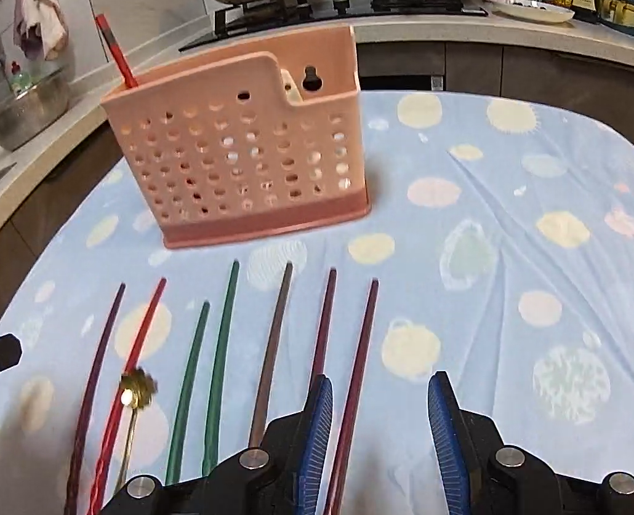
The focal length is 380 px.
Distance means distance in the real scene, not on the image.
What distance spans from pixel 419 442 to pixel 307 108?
211mm

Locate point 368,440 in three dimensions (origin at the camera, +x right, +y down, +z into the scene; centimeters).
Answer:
(2.4, 9.3, 17.8)

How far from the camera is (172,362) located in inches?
9.34

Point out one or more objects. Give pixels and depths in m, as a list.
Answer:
- pink perforated utensil holder (241, 156): 0.262 m
- tablecloth (561, 279): 0.223 m
- small gold spoon (136, 390): 0.221 m

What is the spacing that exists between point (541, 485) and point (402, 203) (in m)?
0.269

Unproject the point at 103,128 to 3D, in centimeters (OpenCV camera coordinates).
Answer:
(-46.1, -27.8, 69.0)

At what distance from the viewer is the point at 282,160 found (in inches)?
10.52

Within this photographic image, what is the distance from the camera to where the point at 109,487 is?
0.178m

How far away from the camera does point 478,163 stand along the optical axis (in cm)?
33.6

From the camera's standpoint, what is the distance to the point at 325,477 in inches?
6.62

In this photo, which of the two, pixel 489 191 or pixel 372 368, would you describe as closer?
pixel 372 368

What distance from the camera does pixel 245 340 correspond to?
23.8 centimetres

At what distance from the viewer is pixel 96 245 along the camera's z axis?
360 millimetres

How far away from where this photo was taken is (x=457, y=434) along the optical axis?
0.080 meters

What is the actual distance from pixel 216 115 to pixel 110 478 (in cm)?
24.0

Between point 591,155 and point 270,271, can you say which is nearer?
point 270,271

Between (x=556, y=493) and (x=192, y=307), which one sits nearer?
(x=556, y=493)

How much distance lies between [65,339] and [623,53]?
100.3 centimetres
